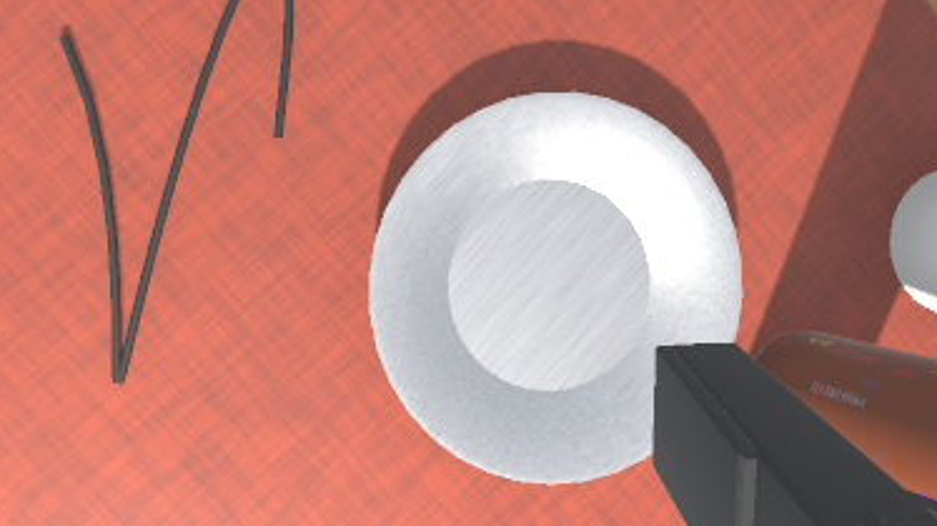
Need depth of the plate @ x=549, y=284 from the camera.
Answer: 357 mm
Must the end effector translate rightward to align with the plate @ x=549, y=284? Write 1 for yes and 0 for no.
Answer: 1
